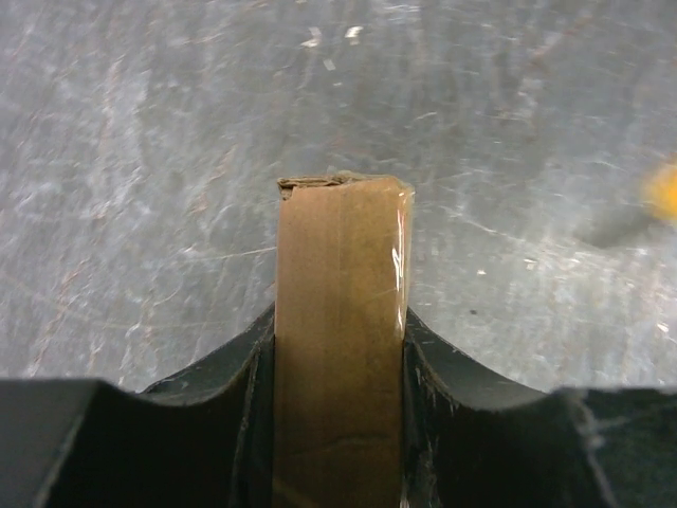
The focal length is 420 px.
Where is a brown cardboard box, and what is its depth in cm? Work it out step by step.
Location: (344, 237)
Endpoints: (276, 339), (402, 342)
Span in the image = sqrt((402 - 276)**2 + (342 - 339)**2) = 126 px
True span ~ 3.2 cm
Distance from the camera = focal length * true span / span in the image = 420 * 3.2 / 126 = 10.7 cm
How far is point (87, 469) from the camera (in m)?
0.03
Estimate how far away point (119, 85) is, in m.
0.26
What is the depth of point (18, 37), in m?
0.27
